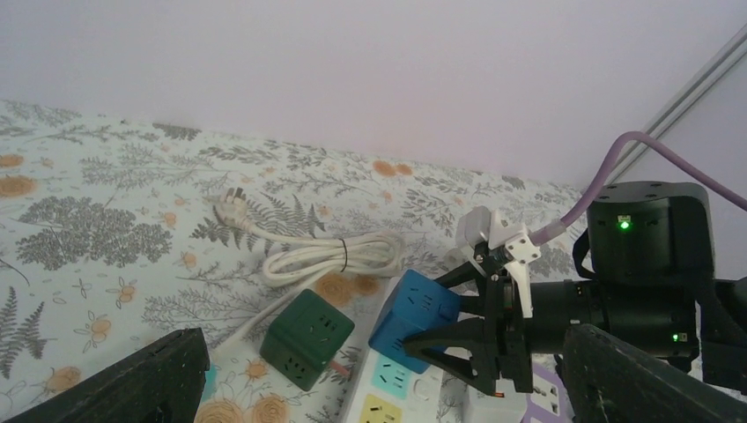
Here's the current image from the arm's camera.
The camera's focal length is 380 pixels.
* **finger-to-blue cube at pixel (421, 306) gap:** 10 in.
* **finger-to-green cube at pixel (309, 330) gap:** 9 in.
